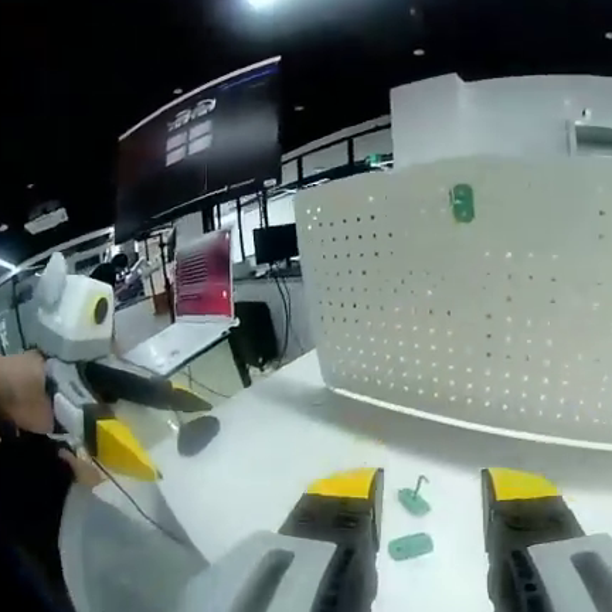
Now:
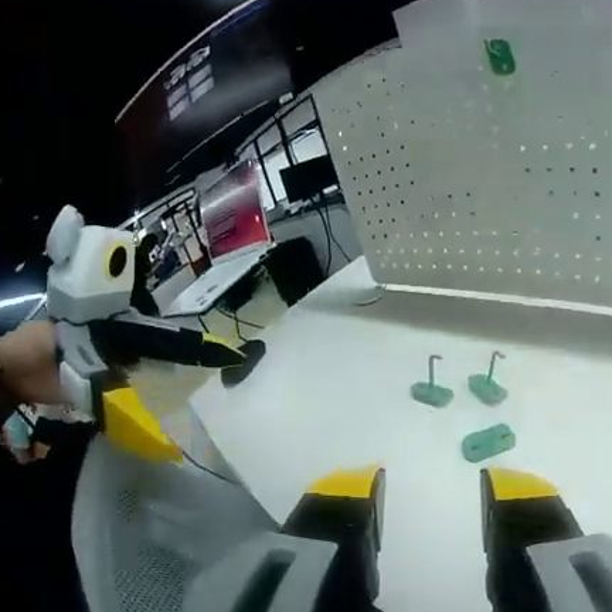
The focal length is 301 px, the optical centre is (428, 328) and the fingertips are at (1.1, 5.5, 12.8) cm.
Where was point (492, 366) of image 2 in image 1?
[419, 485]
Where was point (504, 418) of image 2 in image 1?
[426, 528]
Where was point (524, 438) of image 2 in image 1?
[442, 546]
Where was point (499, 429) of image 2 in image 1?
[421, 537]
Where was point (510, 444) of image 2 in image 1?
[428, 549]
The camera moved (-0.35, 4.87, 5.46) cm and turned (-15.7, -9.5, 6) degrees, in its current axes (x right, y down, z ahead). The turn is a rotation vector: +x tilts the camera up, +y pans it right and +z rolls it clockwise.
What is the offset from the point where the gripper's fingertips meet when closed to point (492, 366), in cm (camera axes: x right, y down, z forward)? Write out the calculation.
Match in image 1: (419, 485)
Lens distortion: too large to triangulate
Estimated depth ≈ 28.7 cm
Right of the camera = (x − centre x) × depth ÷ focal length = (492 − 428) × 28.7 ÷ 301 = 6.1 cm
Down from the camera = (y − centre y) × depth ÷ focal length = (366 − 328) × 28.7 ÷ 301 = 3.6 cm
Offset = (right, down, depth) − fingertips = (6.1, 3.6, 28.7) − (1.1, 5.5, 12.8) = (5.0, -1.9, 15.9) cm
Between the fingers? no
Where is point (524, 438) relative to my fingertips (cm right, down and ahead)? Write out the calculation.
Match in image 1: (442, 546)
Lens distortion: too large to triangulate
Estimated depth ≈ 23.4 cm
Right of the camera ≈ 8.2 cm
Down from the camera ≈ 9.4 cm
Offset = (right, down, depth) − fingertips = (8.2, 9.4, 23.4) − (1.1, 5.5, 12.8) = (7.1, 3.9, 10.6) cm
Between the fingers? no
